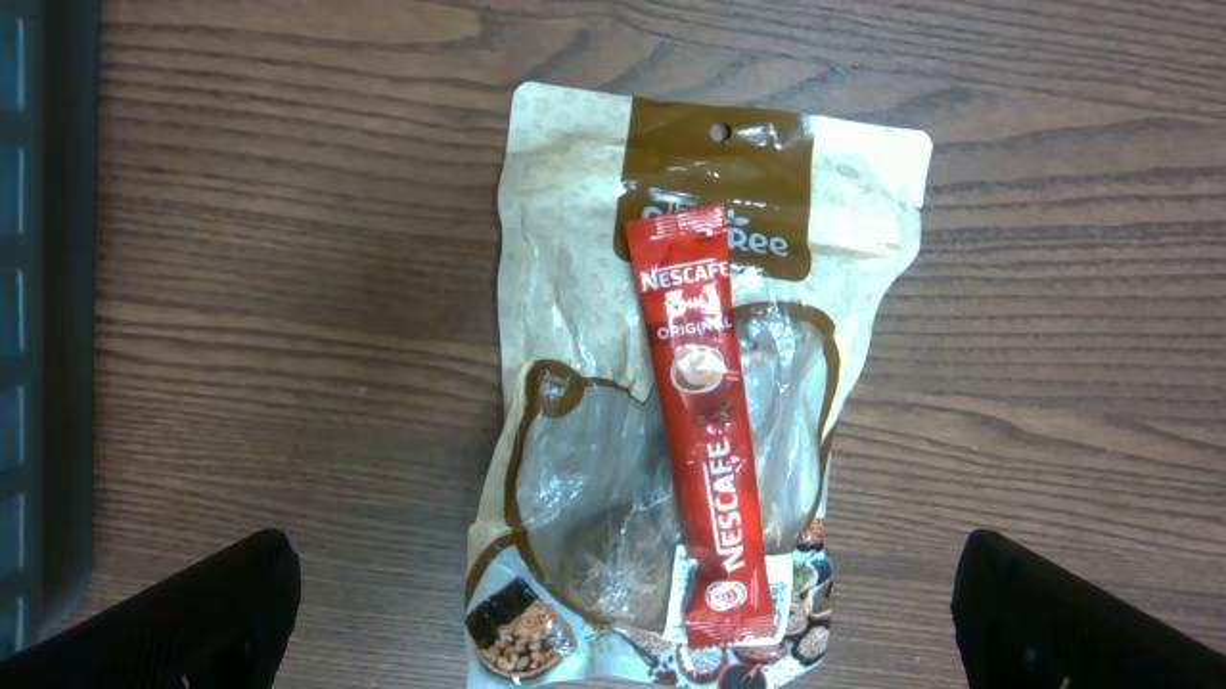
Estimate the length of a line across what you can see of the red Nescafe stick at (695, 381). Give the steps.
True size: about 15.7 cm
Edge pixels: (674, 215), (728, 644)
Size in the image = sqrt((728 - 674)^2 + (644 - 215)^2) = 432 px
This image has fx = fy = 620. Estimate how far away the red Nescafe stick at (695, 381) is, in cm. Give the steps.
Depth = focal length * true size / size in the image = 620 * 15.7 / 432 = 22.5 cm
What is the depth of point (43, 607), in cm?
22.4
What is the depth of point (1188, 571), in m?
0.269
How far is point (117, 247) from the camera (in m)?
0.232
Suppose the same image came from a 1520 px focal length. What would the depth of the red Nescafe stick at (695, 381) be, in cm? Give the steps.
Depth = focal length * true size / size in the image = 1520 * 15.7 / 432 = 55.2 cm
